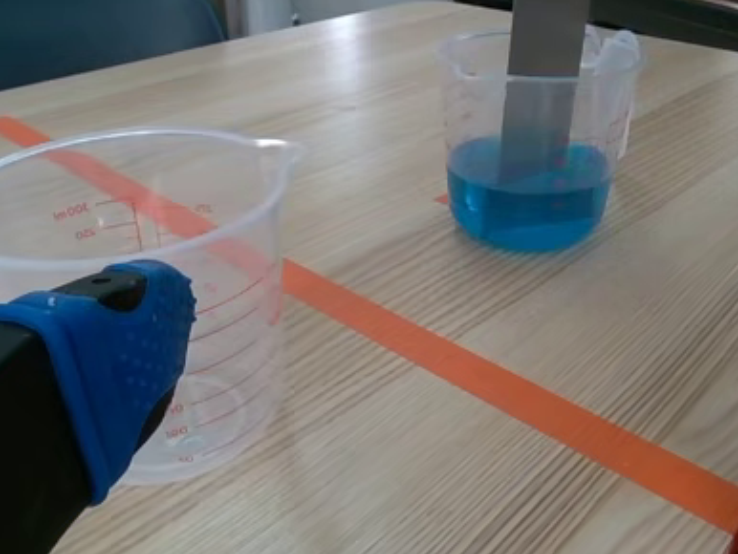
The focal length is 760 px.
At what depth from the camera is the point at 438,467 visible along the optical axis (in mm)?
236

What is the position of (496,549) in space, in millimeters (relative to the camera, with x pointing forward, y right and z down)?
(207, 36, 77)

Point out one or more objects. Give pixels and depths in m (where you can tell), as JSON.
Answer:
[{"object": "beaker", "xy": [532, 142]}, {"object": "plate", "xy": [547, 25], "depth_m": 0.318}]

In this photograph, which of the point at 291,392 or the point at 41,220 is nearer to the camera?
the point at 41,220

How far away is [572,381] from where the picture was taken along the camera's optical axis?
272mm

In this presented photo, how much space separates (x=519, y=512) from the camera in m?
0.218

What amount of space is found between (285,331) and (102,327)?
0.215m

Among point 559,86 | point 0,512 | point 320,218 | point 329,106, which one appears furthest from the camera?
point 329,106

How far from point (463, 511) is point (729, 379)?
120 millimetres

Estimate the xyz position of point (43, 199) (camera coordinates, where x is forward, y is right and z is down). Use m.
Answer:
(0.244, -0.102, -0.024)

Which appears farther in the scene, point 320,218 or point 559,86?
point 320,218

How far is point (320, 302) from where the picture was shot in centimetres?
32.4

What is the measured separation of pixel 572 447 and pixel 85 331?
0.615ft

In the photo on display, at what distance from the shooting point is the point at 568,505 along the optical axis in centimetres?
22.0

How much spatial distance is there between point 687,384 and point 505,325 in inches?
2.91

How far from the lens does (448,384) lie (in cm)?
27.2

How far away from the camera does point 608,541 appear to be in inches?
8.15

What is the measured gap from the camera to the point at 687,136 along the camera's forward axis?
0.493m
